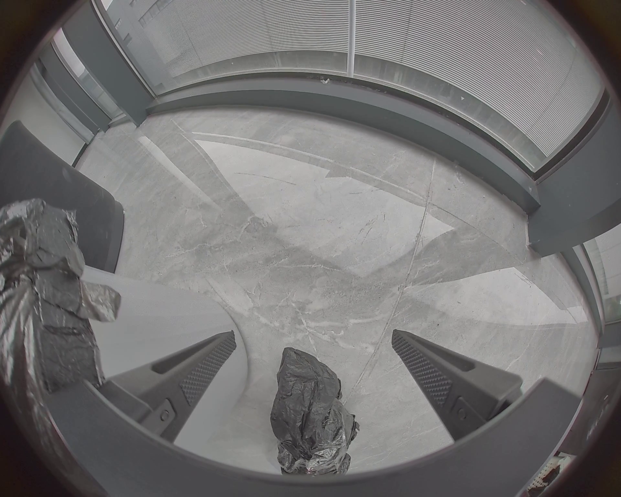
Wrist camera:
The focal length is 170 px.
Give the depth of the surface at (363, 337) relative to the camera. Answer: It's 18.4 centimetres away.
